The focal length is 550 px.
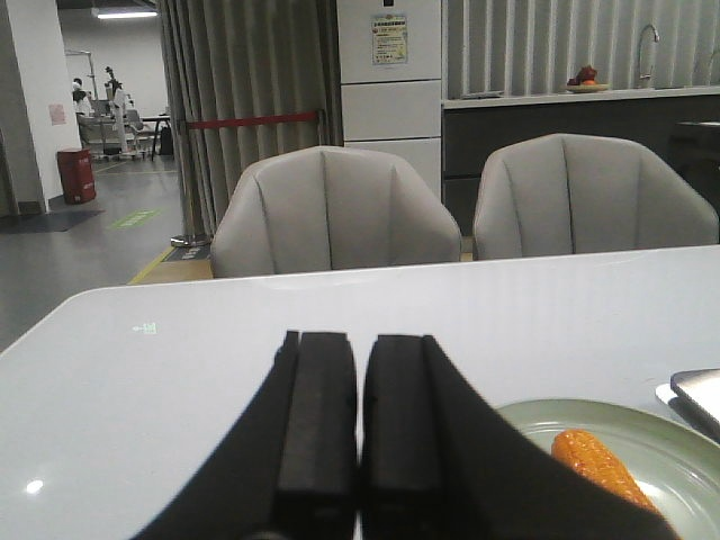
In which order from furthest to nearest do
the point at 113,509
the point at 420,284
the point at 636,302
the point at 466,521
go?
the point at 420,284
the point at 636,302
the point at 113,509
the point at 466,521

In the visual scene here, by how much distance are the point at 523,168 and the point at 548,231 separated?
14.6 centimetres

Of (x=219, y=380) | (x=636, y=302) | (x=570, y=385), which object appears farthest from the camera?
(x=636, y=302)

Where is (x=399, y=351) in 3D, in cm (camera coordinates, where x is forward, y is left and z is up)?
(11.0, -0.8, -2.1)

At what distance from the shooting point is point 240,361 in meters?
0.600

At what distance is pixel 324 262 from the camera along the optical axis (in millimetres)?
1163

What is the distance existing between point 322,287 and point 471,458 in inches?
29.18

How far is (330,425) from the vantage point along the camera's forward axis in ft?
0.281

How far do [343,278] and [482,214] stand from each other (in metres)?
0.401

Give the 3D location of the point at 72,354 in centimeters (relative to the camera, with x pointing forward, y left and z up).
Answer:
(64.0, 33.2, -12.6)

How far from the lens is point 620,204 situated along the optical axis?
117.4cm

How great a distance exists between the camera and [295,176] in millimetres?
1144

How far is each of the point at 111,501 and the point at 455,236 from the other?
2.601 feet

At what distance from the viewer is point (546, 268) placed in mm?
843

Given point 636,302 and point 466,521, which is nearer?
point 466,521

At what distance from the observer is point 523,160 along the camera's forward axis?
1201 millimetres

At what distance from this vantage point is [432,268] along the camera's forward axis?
0.869m

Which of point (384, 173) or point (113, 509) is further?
point (384, 173)

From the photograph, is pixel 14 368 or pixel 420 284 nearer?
pixel 14 368

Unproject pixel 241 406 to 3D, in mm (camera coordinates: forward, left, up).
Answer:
(514, 111, -150)

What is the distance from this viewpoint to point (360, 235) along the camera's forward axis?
3.790 feet

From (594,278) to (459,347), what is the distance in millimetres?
301

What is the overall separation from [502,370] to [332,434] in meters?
0.500
